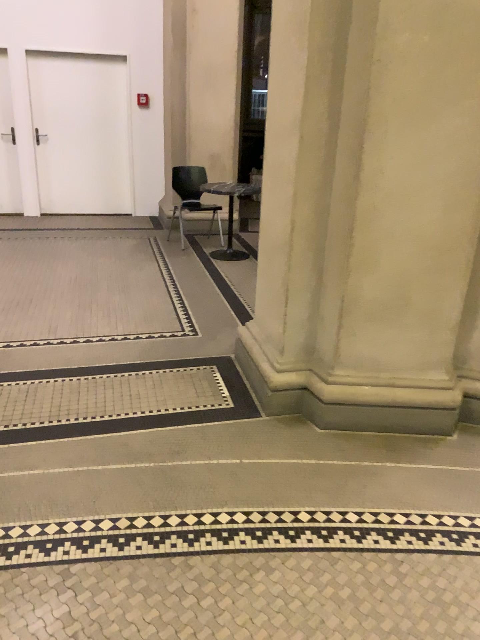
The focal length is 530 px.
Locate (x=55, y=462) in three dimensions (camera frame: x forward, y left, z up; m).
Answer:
(2.29, 0.79, -0.64)

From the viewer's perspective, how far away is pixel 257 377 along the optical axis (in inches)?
115

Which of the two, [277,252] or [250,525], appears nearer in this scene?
[250,525]

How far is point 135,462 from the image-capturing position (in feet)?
7.58

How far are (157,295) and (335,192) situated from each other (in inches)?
88.0

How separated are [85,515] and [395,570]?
1135mm

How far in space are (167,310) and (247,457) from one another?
6.08ft

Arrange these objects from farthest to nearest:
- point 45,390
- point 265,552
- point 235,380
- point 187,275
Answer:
point 187,275 > point 235,380 > point 45,390 > point 265,552

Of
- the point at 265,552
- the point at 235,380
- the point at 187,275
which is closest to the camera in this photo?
the point at 265,552

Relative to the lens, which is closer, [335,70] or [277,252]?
[335,70]

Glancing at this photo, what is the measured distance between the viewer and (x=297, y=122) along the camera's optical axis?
2.42 m

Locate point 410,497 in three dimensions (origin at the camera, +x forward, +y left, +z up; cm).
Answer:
(217, -70, -75)

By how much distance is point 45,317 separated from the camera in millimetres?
3807

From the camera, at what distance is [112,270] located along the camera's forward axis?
16.2 ft

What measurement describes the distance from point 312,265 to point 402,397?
77cm

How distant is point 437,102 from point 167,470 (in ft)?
6.22

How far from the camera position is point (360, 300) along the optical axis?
8.10 feet

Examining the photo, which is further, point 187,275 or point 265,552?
point 187,275

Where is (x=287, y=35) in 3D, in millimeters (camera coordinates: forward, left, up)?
(2371, -216, 1237)

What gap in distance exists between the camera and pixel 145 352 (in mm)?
3322

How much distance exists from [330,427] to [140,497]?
3.33 feet

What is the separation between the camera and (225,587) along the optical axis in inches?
68.4

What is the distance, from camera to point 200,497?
2.12m
